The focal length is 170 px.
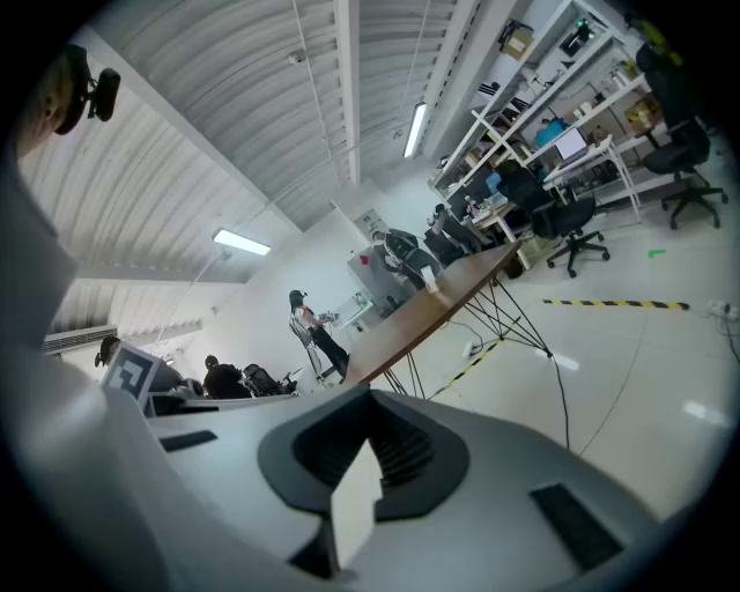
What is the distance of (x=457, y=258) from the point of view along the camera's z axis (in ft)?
9.802

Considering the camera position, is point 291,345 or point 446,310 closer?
point 446,310

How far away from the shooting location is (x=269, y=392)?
87.49 inches

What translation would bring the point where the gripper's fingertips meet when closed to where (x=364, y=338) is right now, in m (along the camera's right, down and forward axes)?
(-0.033, 0.253, 1.040)

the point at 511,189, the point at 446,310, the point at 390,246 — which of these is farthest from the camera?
the point at 390,246

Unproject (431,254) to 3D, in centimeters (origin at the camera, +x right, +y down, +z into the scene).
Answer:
(122.0, -75.5, 332.8)

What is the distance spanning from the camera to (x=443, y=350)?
1.639 m

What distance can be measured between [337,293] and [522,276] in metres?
2.980

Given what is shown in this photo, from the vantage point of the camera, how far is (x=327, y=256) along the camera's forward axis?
11.171 ft

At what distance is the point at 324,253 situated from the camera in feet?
11.173

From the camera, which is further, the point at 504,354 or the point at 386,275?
the point at 386,275

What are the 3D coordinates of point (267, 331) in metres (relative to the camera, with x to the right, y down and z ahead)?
(-2.185, 0.819, 3.336)

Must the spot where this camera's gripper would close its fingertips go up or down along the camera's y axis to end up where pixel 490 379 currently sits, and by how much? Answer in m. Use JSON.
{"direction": "down", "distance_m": 0.532}

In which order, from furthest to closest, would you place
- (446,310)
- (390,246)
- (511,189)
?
(390,246) > (511,189) > (446,310)

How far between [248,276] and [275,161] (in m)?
2.565

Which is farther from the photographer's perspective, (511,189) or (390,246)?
(390,246)

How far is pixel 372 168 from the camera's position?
3291 millimetres

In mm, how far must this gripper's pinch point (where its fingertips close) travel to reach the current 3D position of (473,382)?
1337

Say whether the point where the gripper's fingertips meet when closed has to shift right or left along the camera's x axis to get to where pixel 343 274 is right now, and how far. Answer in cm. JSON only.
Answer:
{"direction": "left", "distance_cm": 52.3}

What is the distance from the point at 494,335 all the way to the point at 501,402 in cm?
64.8

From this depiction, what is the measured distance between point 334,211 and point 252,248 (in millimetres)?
1881

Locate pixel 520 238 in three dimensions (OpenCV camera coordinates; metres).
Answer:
(1.992, -0.717, 1.835)

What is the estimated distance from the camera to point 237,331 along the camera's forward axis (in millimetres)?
3310

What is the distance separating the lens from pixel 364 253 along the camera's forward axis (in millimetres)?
2865

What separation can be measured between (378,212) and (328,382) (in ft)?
11.099

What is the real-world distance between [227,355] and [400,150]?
6140mm

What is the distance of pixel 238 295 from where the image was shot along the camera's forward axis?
333.3 centimetres
